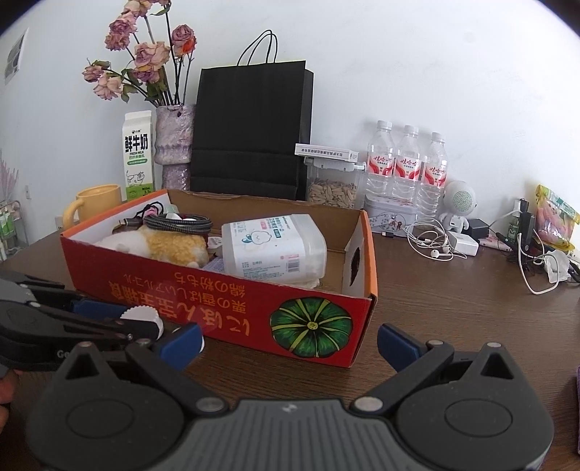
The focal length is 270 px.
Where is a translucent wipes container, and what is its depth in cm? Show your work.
Location: (281, 249)
Opposite edges: (222, 250), (326, 250)
Size in the image = 326 - 222 = 104 px
Physical size ≈ 8.3 cm
Distance = focal length * physical size / size in the image = 270 * 8.3 / 104 = 21.5 cm
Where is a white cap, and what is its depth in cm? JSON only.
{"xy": [383, 125], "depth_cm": 49.9}
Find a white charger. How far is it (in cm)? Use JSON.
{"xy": [462, 244], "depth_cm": 43.9}
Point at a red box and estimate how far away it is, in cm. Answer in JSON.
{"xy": [234, 309], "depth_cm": 19.4}
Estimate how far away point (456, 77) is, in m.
0.427
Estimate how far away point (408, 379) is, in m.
0.064
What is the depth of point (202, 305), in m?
0.200
